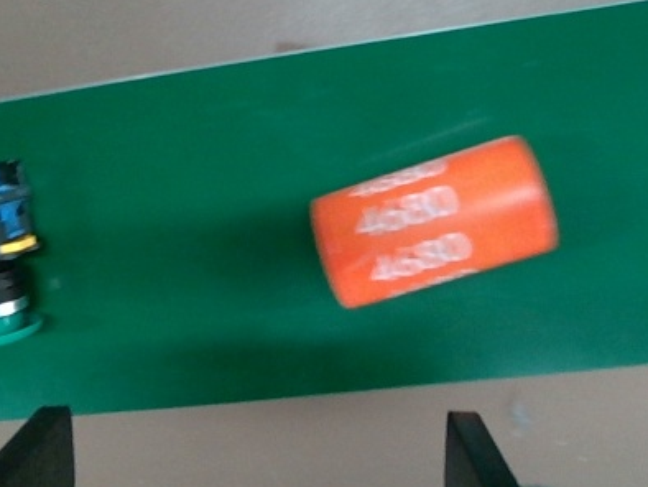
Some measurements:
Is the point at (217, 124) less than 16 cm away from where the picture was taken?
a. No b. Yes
a
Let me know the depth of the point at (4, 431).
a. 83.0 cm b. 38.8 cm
b
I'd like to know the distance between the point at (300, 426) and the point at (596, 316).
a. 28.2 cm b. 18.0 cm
b
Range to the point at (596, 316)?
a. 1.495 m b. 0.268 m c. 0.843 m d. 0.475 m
b
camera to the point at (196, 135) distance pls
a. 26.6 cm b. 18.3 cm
a
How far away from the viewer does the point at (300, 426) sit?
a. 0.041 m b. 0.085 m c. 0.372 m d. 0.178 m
c
